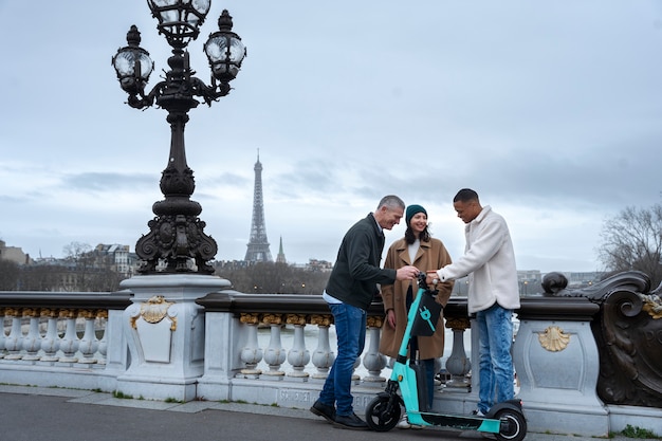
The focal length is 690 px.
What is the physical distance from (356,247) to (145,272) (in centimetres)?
279

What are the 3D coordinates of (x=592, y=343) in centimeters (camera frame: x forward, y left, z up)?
(568, -214, -101)

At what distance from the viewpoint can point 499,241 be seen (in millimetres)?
5410

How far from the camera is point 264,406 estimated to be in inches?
262

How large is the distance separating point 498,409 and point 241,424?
219 cm

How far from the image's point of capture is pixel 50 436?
5480mm

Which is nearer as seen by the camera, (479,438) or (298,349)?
(479,438)

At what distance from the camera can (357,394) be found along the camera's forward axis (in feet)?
20.6

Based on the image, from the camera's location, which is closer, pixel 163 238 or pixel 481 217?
pixel 481 217

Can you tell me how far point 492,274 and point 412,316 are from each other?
28.5 inches

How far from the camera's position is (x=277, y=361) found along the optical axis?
6.80 meters

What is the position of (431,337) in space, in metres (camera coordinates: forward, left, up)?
(5.68, -0.83, -0.96)

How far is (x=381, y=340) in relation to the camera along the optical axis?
234 inches

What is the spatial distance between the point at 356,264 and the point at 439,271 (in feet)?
2.22

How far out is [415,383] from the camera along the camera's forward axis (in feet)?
17.8

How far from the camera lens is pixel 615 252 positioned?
228 feet

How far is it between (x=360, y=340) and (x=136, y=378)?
8.27 ft

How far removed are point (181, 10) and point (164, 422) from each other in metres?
4.29

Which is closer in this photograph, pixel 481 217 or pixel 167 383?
pixel 481 217

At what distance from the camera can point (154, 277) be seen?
7133 mm

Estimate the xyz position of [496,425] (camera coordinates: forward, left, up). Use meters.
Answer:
(5.11, -1.22, -1.51)
